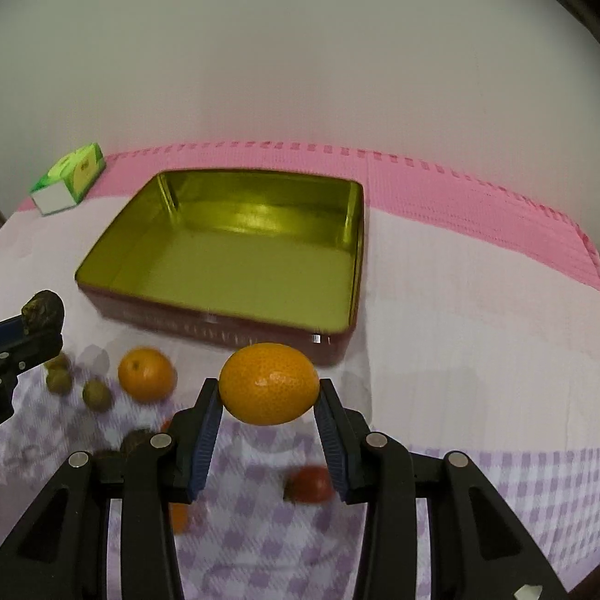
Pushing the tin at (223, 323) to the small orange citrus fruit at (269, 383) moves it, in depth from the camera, closer
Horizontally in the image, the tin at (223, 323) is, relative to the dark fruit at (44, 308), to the right.
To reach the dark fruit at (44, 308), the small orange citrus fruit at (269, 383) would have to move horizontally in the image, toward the left.
